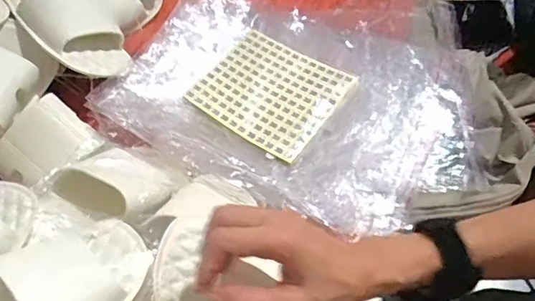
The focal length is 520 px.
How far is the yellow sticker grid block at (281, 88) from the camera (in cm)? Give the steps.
Edge pixels: (224, 57), (324, 123)
Real size ≈ 15.7 cm
Apparent size = √((324 - 224)² + (123 - 57)²) = 120 px
Depth = focal length · real size / apparent size = 520 · 15.7 / 120 = 68.0 cm
